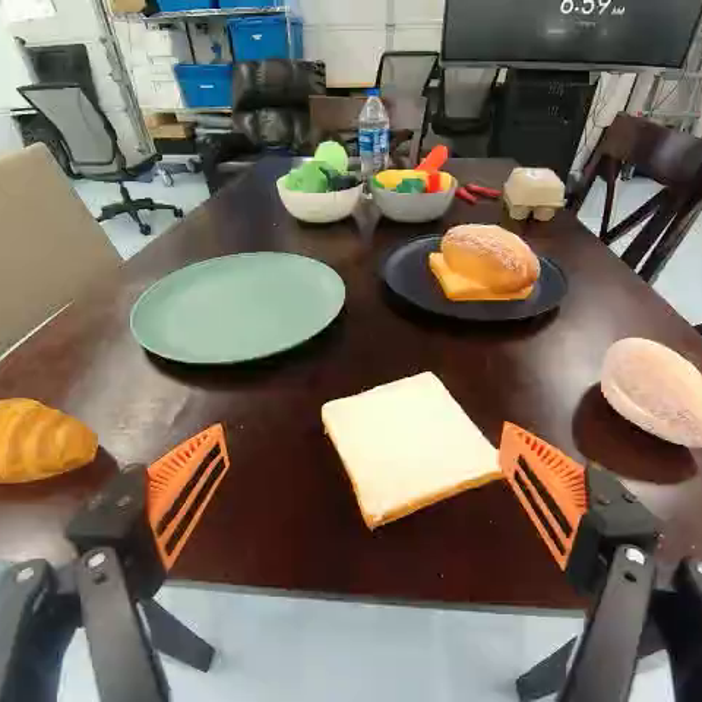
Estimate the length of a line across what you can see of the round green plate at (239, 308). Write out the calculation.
Actual span ≈ 25.3 cm
Edges: (131, 326), (344, 291)
Span in pixels = sqrt((344 - 131)^2 + (326 - 291)^2) = 216 px
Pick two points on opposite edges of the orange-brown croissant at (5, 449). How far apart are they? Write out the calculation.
Actual span ≈ 6.5 cm
Edges: (5, 399), (5, 484)
Span in pixels = 484 - 399 = 85 px
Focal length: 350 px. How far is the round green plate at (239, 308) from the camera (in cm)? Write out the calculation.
Distance from the camera = focal length * actual span / span in pixels = 350 * 25.3 / 216 = 41.0 cm
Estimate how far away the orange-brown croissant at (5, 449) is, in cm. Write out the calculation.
Distance from the camera = focal length * actual span / span in pixels = 350 * 6.5 / 85 = 26.8 cm
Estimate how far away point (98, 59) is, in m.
3.223
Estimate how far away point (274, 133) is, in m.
2.523
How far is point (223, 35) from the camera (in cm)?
296.3
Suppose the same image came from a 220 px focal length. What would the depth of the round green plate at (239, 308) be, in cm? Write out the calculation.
Distance from the camera = focal length * actual span / span in pixels = 220 * 25.3 / 216 = 25.8 cm
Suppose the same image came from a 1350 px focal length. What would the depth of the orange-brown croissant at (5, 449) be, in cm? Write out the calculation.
Distance from the camera = focal length * actual span / span in pixels = 1350 * 6.5 / 85 = 103.2 cm
